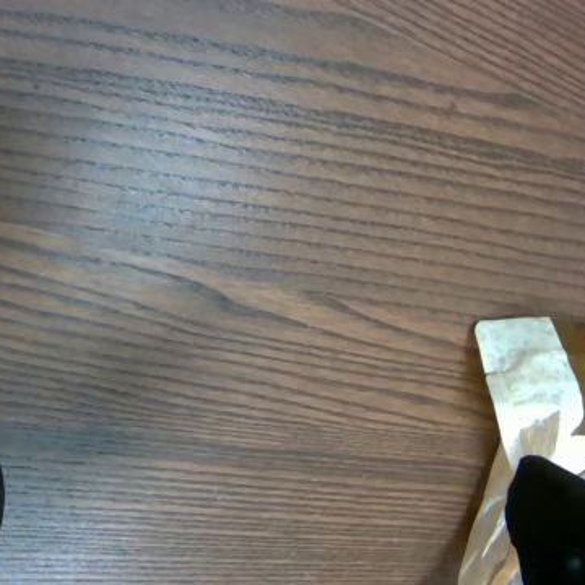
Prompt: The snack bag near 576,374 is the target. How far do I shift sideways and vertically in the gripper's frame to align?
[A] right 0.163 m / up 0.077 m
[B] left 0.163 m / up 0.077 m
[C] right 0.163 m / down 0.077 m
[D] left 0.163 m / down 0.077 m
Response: C

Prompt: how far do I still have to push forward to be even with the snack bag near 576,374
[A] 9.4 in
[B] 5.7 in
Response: B

